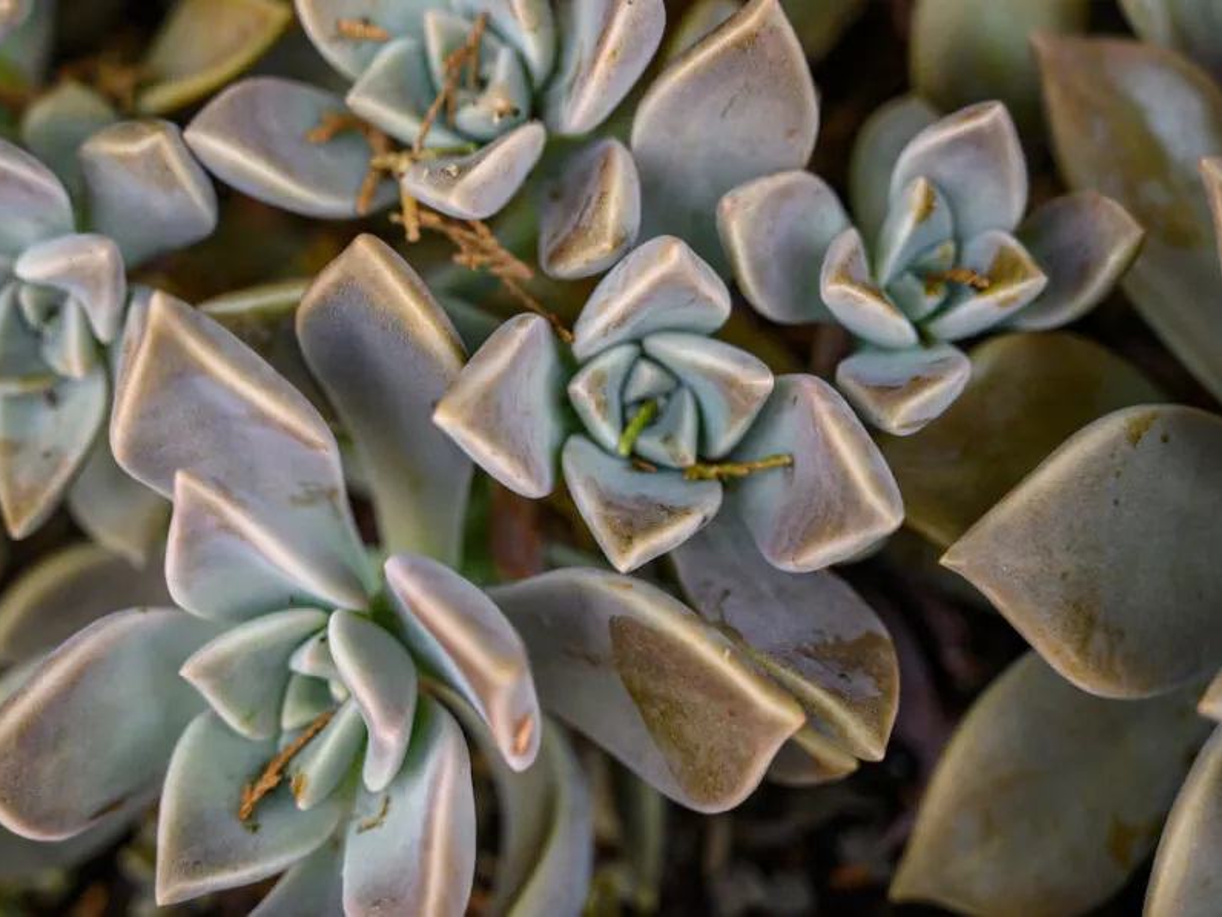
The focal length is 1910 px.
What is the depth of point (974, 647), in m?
0.306
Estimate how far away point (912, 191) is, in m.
0.253
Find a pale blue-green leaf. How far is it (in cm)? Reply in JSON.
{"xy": [1153, 180], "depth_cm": 27.1}
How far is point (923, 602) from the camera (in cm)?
30.4
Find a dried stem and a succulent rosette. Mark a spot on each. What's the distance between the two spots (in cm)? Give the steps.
Dried stem: pixel (278, 768), depth ≈ 25.1 cm
Succulent rosette: pixel (670, 424), depth ≈ 25.0 cm
Offset across the image ≈ 6.8 cm
Depth offset = 25.1 − 25.0 = 0.1 cm
Straight-line distance = √(offset across the image² + depth offset²) = √(6.8² + 0.1²) = 6.8 cm
